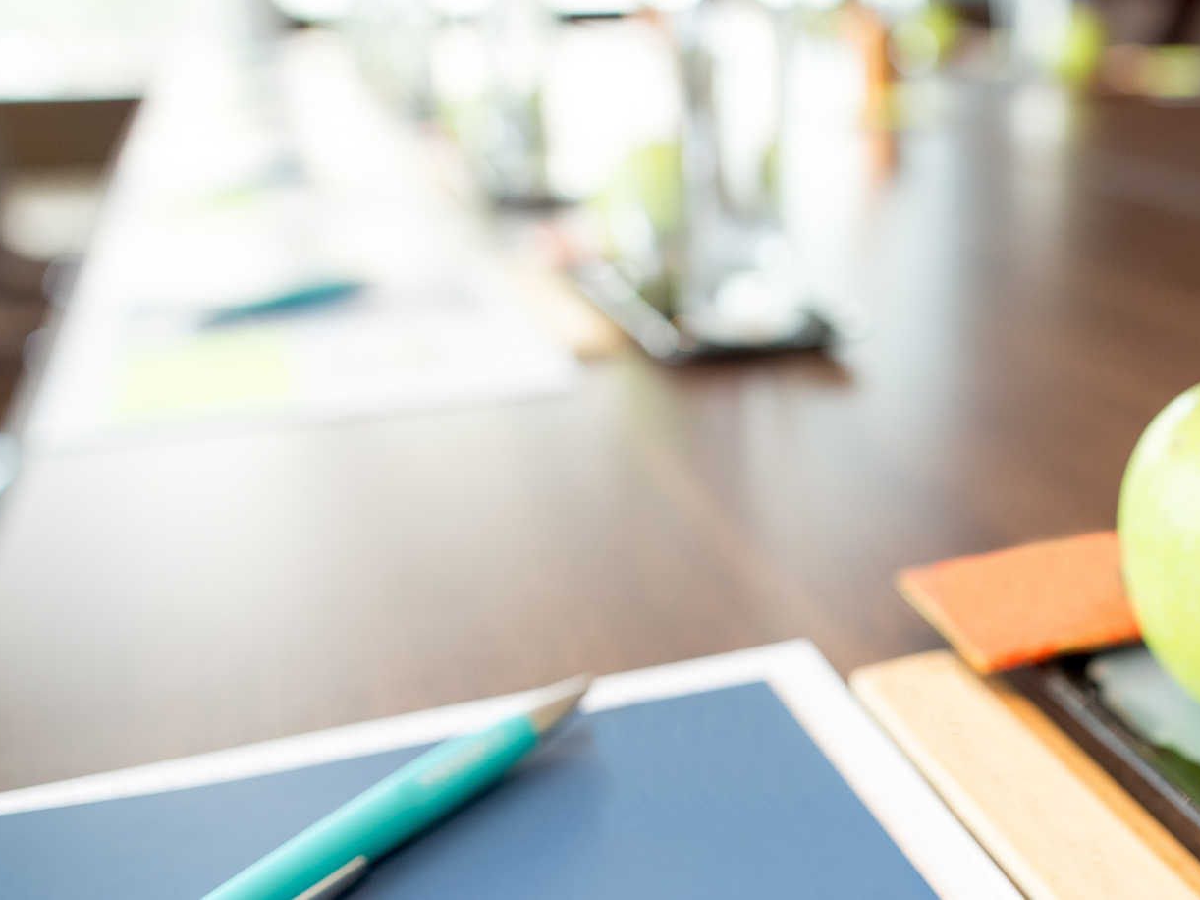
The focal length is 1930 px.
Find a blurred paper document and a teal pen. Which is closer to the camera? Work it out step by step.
Blurred paper document: at (298, 364), depth ≈ 79.0 cm
Teal pen: at (288, 302), depth ≈ 87.1 cm
Depths: 79.0 < 87.1
Closer to the camera: blurred paper document
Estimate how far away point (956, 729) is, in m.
0.504
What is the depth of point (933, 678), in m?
0.526
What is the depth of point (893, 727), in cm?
50.8
